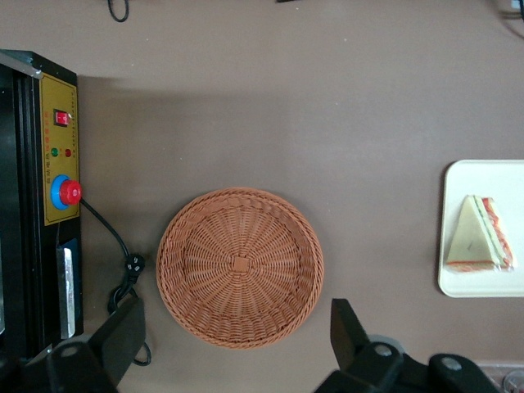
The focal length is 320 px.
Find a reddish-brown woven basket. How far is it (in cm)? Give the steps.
Pixel: (241, 264)
Edge pixels: (156, 268), (322, 268)
Size in pixels = 322 − 156 = 166 px
Physical size ≈ 29.0 cm
Depth = focal length × physical size ÷ size in pixels = 320 × 29.0 ÷ 166 = 55.9 cm
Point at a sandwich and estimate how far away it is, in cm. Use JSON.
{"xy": [479, 243], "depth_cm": 55.1}
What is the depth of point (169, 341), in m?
0.625
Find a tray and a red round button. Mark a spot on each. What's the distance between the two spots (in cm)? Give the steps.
Tray: pixel (497, 179), depth ≈ 59.8 cm
Red round button: pixel (70, 188), depth ≈ 50.8 cm
Offset across the image ≈ 75.5 cm
Depth offset = 59.8 − 50.8 = 9.0 cm
Total distance = √(offset across the image² + depth offset²) = √(75.5² + 9.0²) = 76.0 cm
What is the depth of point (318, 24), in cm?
56.2
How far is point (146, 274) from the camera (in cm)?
60.8
